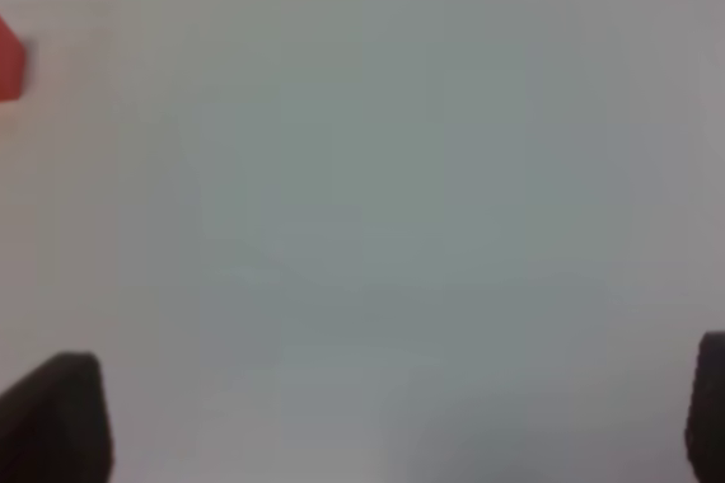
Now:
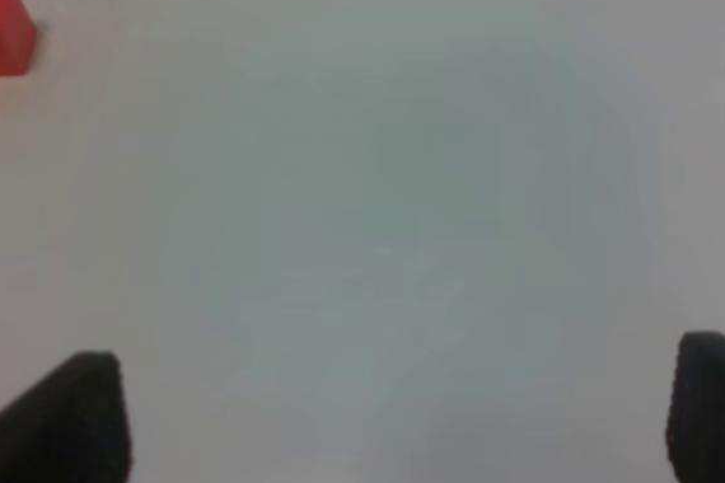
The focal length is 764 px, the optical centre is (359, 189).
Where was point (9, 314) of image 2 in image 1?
[28, 360]
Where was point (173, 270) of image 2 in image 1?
[184, 305]
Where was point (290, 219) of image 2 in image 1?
[295, 244]
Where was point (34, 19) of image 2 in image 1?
[21, 39]
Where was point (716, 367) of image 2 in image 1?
on the gripper
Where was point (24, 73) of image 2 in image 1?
[17, 96]
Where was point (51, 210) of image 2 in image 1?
[58, 247]
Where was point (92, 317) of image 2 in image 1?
[108, 359]
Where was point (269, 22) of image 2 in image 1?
[260, 25]
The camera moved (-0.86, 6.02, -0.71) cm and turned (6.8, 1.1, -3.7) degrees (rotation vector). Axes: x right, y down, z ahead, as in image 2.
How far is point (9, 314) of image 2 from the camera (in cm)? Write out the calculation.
In image 1: (28, 360)
Lens distortion: small
Without the rotation = (28, 360) rotated by (-6.8, -1.1, 3.7) degrees = (-15, 437)
Shift in y = 437 − 314 = 123 px
Pixels from centre = 437 − 189 = 248 px
Depth = (focal length × move down − pixels from centre × move ahead) ÷ shift = (764 × 6.02 − 248 × (-0.71)) ÷ 123 = (4599.28 − (-176.08)) ÷ 123 = 4775.36 ÷ 123 = 38.8 cm
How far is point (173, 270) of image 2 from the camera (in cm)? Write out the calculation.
In image 1: (184, 305)
Lens distortion: small
Without the rotation = (184, 305) rotated by (-6.8, -1.1, 3.7) degrees = (154, 388)
Shift in y = 388 − 270 = 118 px
Pixels from centre = 388 − 189 = 199 px
Depth = (focal length × move down − pixels from centre × move ahead) ÷ shift = (764 × 6.02 − 199 × (-0.71)) ÷ 118 = (4599.28 − (-141.29)) ÷ 118 = 4740.57 ÷ 118 = 40.2 cm
